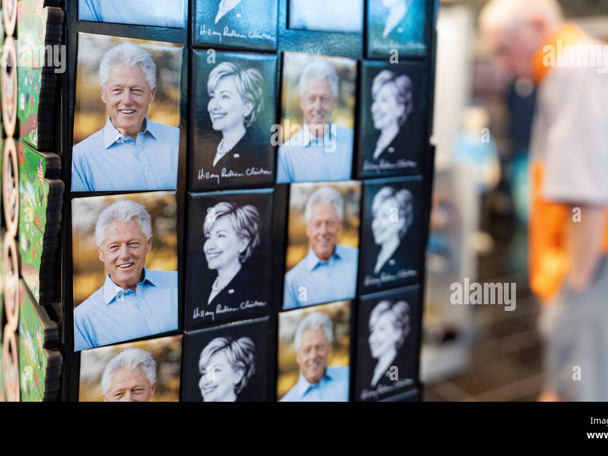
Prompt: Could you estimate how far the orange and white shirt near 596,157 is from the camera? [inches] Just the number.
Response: 93.9

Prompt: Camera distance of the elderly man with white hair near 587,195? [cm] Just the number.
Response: 239.1

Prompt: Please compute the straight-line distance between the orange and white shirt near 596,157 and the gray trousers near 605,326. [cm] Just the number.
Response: 50.4

